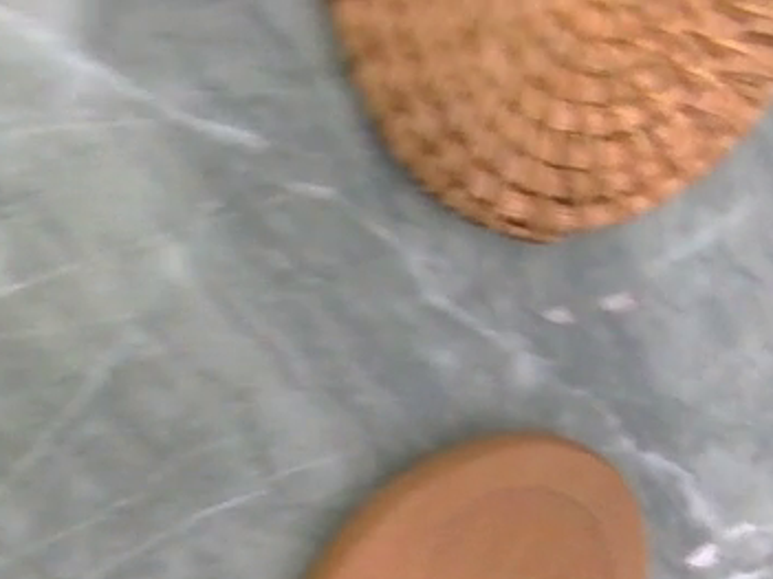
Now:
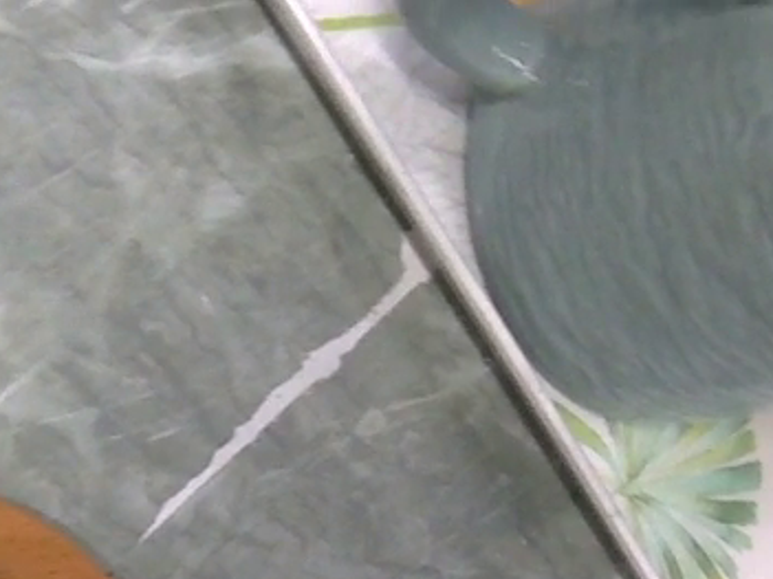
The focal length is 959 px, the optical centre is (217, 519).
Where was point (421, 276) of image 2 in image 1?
out of view
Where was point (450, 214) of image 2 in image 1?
out of view
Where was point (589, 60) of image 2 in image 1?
out of view
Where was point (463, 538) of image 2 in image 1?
out of view
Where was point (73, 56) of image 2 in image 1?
out of view
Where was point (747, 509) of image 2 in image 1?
out of view
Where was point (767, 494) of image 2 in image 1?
out of view
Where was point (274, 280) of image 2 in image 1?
out of view
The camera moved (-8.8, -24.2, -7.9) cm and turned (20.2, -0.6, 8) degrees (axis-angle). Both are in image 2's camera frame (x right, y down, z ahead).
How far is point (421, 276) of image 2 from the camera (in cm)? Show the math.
In image 1: out of view, so can't triangulate
Depth by eye: about 20.3 cm
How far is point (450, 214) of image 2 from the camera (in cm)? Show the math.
In image 1: out of view, so can't triangulate
Depth by eye: about 19.9 cm
